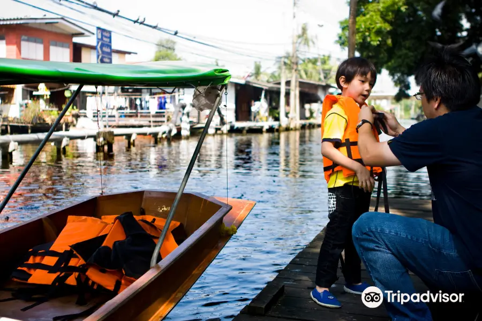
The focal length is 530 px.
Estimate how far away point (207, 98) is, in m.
4.89
